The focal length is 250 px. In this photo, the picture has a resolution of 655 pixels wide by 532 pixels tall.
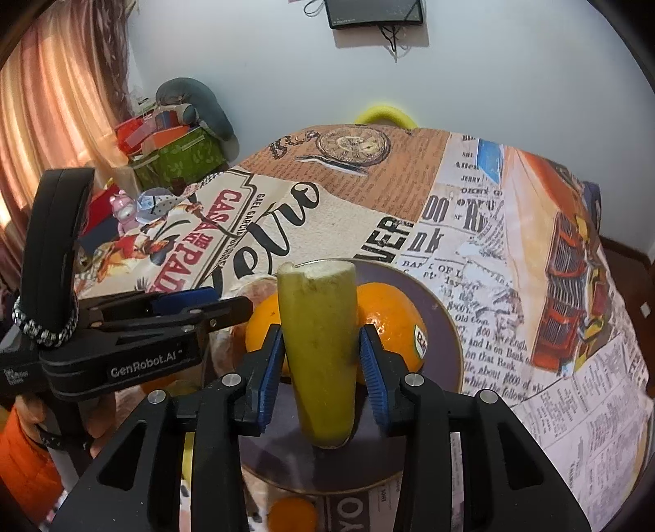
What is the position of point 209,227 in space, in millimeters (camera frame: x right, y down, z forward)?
(-153, -61, 326)

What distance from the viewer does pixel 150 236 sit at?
11.90 inches

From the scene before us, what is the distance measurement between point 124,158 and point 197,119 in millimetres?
537

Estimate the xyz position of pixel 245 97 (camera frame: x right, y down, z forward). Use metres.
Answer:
(-0.409, -0.964, 1.118)

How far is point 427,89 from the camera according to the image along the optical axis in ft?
2.696

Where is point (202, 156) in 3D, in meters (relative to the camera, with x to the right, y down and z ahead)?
(-0.691, -0.674, 1.270)

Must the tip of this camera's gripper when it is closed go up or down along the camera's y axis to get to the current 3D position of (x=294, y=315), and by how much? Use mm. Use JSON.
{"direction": "up", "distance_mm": 19}

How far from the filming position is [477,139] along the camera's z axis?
0.360 m

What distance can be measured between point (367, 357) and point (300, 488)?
0.100 meters

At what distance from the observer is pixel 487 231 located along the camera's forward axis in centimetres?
26.5

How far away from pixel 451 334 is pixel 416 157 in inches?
13.08

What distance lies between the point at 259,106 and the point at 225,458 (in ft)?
4.860

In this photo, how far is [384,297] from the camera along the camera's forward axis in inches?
5.53

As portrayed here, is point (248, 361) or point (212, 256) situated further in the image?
point (212, 256)

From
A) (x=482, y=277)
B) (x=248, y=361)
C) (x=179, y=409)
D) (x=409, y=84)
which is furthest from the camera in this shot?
(x=409, y=84)

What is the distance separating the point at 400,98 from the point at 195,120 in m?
1.120

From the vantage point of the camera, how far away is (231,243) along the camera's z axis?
1.013 feet

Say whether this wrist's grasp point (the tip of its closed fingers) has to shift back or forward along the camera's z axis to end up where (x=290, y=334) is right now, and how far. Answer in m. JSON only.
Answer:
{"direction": "back", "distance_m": 0.027}

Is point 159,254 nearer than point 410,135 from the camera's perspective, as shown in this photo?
Yes

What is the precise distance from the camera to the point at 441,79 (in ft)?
2.481

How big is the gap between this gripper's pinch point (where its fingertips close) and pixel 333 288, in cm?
4.5

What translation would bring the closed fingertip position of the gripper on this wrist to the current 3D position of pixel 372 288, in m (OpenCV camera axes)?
(0.031, -0.026, 0.021)

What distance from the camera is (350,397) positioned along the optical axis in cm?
11.1

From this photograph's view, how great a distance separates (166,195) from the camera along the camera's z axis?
58.2 cm

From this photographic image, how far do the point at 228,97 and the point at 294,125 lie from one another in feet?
1.501

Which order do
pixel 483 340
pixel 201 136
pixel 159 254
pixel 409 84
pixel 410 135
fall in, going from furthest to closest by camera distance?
1. pixel 201 136
2. pixel 409 84
3. pixel 410 135
4. pixel 159 254
5. pixel 483 340

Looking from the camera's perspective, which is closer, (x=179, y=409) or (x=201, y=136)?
(x=179, y=409)
